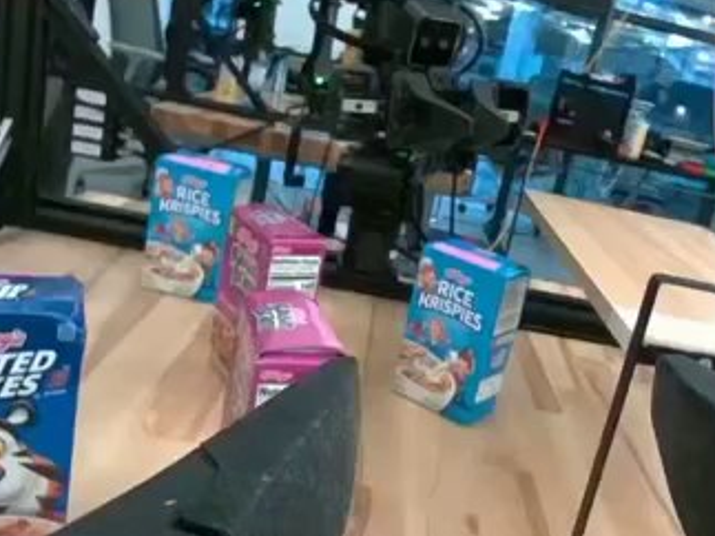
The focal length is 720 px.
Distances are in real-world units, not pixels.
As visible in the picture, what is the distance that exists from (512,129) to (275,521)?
0.552m

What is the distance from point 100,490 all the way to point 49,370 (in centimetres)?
10.4

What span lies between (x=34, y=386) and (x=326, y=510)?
0.284 m

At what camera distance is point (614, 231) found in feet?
1.966

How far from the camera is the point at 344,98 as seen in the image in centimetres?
57.4

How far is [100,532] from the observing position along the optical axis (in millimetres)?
62

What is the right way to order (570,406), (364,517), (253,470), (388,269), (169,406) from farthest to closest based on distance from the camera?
(388,269) > (570,406) > (169,406) > (364,517) > (253,470)

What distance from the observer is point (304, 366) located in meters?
0.331

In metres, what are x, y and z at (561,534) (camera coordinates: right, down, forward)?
(0.116, 0.152, 0.396)

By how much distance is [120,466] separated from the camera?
1.397ft

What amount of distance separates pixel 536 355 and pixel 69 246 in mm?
465

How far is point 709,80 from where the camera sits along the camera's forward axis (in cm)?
388.7

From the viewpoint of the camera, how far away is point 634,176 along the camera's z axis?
3.879 meters

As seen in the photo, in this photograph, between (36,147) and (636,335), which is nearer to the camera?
(636,335)

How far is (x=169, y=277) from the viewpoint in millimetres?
688

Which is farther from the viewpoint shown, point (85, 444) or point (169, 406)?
point (169, 406)

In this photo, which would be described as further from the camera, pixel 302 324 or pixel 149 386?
pixel 149 386

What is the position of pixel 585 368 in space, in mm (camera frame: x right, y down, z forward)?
(209, 92, 635)

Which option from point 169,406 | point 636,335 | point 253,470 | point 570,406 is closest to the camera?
point 253,470

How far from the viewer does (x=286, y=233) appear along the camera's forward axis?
1.617ft

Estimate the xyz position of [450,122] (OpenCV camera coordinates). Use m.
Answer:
(0.075, -0.115, 0.565)

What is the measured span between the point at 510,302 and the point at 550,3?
3.618 m

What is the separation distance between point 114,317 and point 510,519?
364 mm
